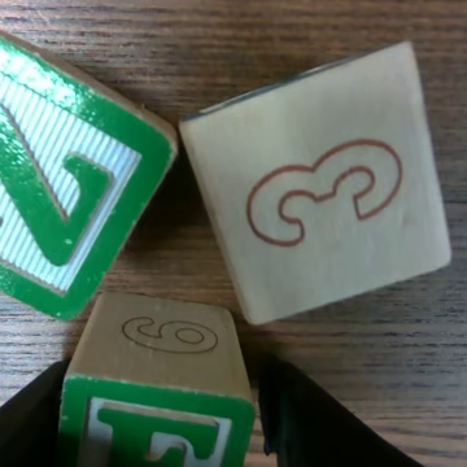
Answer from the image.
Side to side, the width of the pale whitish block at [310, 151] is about 2.9 centimetres.
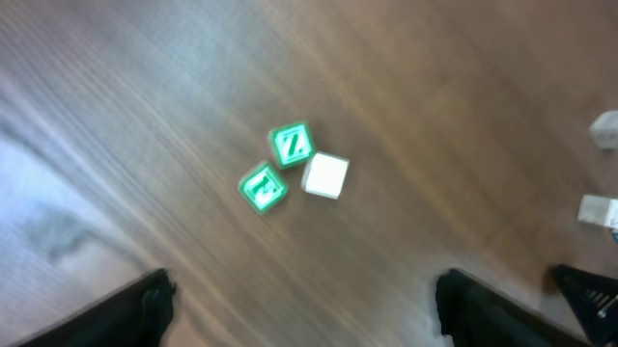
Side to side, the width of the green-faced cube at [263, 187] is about 3.1 centimetres.
